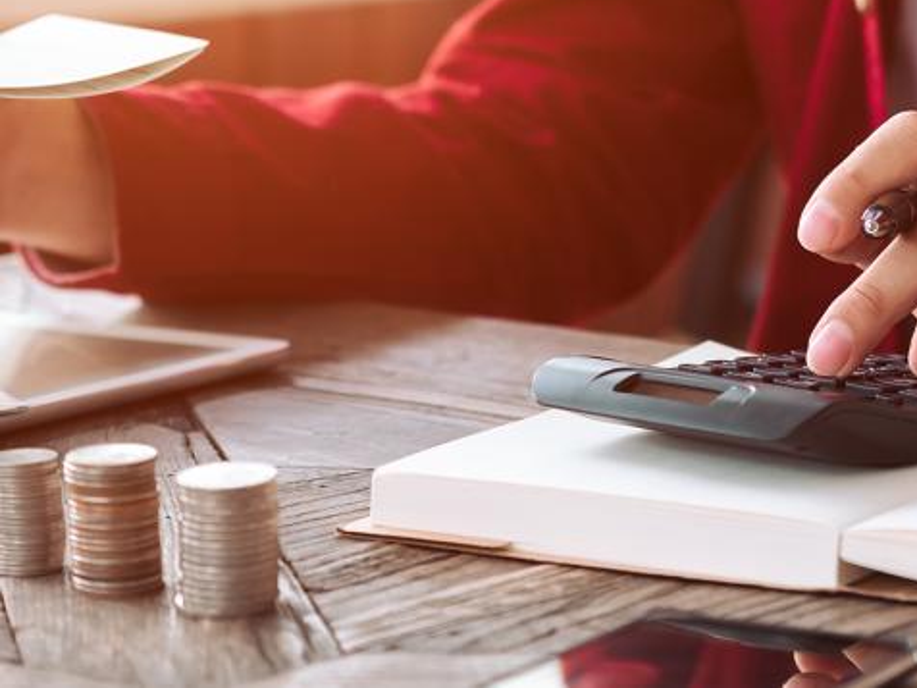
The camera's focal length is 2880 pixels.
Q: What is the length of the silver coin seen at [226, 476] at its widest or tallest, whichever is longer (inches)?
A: 0.9 in
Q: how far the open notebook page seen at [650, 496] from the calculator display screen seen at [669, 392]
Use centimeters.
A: 4.5 cm
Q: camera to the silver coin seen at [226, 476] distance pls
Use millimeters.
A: 696 mm
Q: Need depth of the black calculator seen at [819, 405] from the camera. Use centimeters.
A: 72.5 cm
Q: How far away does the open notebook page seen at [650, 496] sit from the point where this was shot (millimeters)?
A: 719 mm
